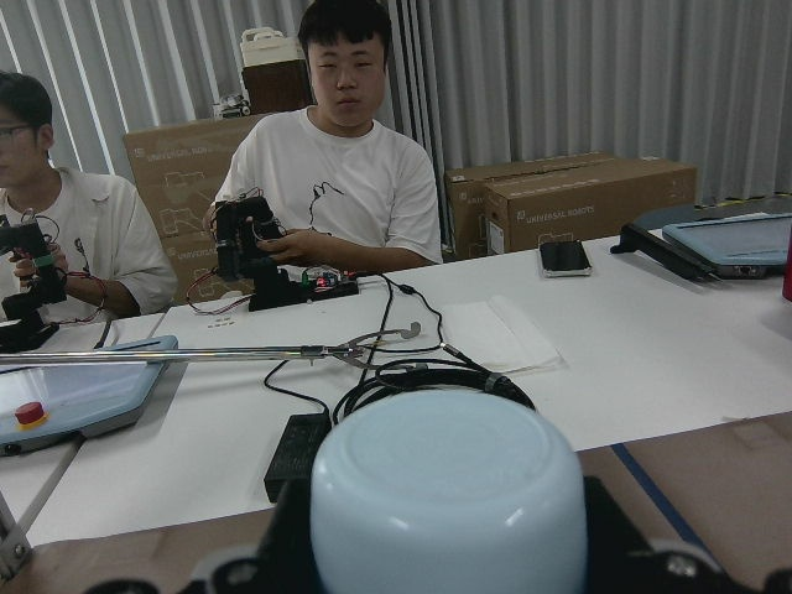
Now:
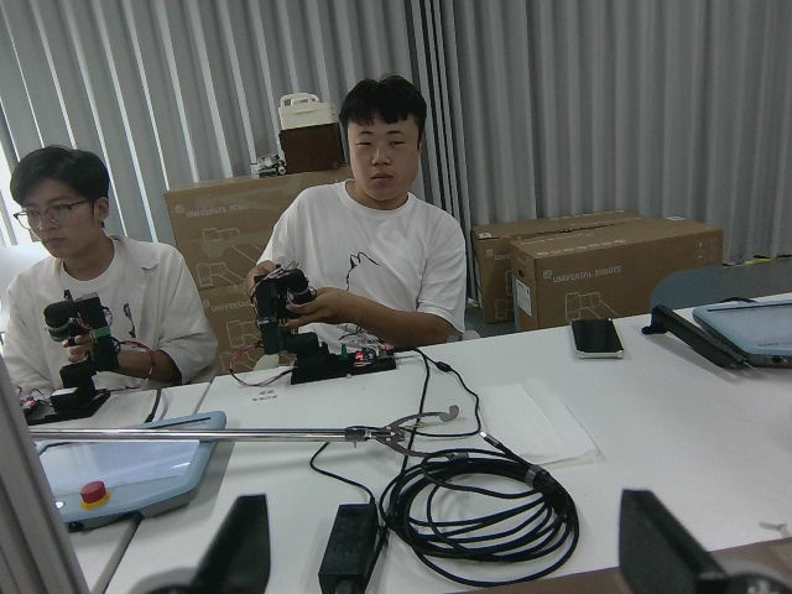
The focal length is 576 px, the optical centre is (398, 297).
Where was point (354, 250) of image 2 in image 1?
[317, 180]
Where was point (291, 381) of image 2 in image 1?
[249, 308]
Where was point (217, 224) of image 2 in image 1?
[180, 168]
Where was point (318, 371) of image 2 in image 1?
[278, 298]
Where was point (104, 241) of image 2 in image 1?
[50, 172]
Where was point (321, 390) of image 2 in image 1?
[279, 315]
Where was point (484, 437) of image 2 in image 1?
[443, 347]
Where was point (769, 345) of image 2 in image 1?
[738, 256]
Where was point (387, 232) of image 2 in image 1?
[353, 160]
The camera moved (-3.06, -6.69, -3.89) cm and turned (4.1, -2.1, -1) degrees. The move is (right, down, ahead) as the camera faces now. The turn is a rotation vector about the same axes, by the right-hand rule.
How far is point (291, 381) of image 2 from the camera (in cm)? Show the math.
Same point in image 1: (249, 308)
Lens distortion: small
Corrected for the turn = (249, 308) rotated by (-4.1, 2.1, 1) degrees = (270, 347)
Shift in y = 347 - 381 = -34 px
Pixels from centre = 347 - 297 = 50 px
Depth = (focal length * move down - pixels from centre * move ahead) / shift = (576 * (-6.69) - 50 * (-3.89)) / (-34) = (-3853.44 - (-194.5)) / (-34) = -3658.94 / (-34) = 107.6 cm
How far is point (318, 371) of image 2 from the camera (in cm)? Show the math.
Same point in image 1: (278, 298)
Lens distortion: small
Corrected for the turn = (278, 298) rotated by (-4.1, 2.1, 1) degrees = (299, 337)
Shift in y = 337 - 371 = -34 px
Pixels from centre = 337 - 297 = 40 px
Depth = (focal length * move down - pixels from centre * move ahead) / shift = (576 * (-6.69) - 40 * (-3.89)) / (-34) = (-3853.44 - (-155.6)) / (-34) = -3697.84 / (-34) = 108.8 cm
